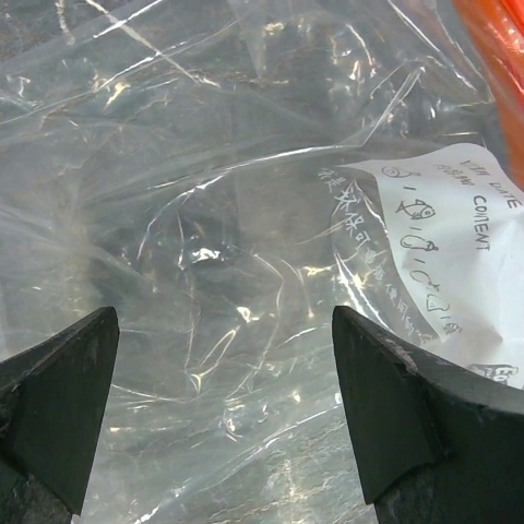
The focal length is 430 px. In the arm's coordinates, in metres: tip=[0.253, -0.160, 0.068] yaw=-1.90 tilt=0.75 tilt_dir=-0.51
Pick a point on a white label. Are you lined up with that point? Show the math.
White label: at (466, 234)
Going straight down, the gripper lands at: (204, 285)
Gap right in the image ≈ 0.092 m
Gap up in the image ≈ 0.027 m
Image right, in the arm's axes = (cos(yaw), sin(yaw)) = (cos(-1.90), sin(-1.90)) = (-0.323, -0.946)
Image up, in the arm's axes = (-sin(yaw), cos(yaw)) = (0.946, -0.323)
Move = gap right × image right + gap up × image up = 0.092 × (-0.323, -0.946) + 0.027 × (0.946, -0.323) = (-0.004, -0.096) m
Goal = tip + move = (0.253, -0.160) + (-0.004, -0.096) = (0.249, -0.256) m
Distance to move = √((-0.004)² + (-0.096)²) = 0.096 m
Lined up (within 0.02 m)? 0.096 ≥ 0.02, so no
